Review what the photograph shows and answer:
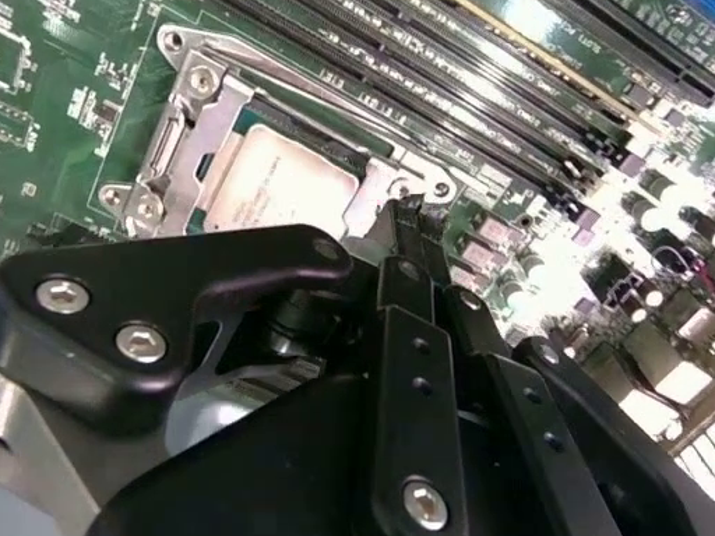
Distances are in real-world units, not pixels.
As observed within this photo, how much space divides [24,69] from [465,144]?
13.7 cm

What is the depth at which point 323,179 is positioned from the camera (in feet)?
0.571

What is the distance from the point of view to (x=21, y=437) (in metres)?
0.072

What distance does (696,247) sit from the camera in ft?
0.639

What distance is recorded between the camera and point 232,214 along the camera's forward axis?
17.9cm

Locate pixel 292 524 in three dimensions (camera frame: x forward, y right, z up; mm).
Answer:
(64, -7, -29)

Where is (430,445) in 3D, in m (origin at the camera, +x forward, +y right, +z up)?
(0.074, 0.010, -0.024)

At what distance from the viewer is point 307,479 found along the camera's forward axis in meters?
0.070

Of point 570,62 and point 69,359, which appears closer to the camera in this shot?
point 69,359

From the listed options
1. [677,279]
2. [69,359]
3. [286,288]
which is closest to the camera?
[69,359]

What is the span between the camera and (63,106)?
17.0 centimetres

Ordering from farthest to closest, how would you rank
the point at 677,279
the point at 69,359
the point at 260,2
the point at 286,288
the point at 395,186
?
1. the point at 677,279
2. the point at 395,186
3. the point at 260,2
4. the point at 286,288
5. the point at 69,359

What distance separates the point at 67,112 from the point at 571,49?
0.155 metres

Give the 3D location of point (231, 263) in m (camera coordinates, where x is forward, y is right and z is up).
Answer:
(0.096, -0.022, 0.001)

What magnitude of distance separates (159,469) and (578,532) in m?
0.052

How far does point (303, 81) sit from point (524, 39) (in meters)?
0.066

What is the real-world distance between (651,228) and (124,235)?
0.587 ft

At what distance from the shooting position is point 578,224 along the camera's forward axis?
0.170 meters

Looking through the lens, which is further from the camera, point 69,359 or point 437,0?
point 437,0

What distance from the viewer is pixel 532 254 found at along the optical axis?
0.196m

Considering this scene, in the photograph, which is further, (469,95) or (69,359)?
(469,95)

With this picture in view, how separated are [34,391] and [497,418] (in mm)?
69

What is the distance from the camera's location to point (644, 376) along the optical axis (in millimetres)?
197
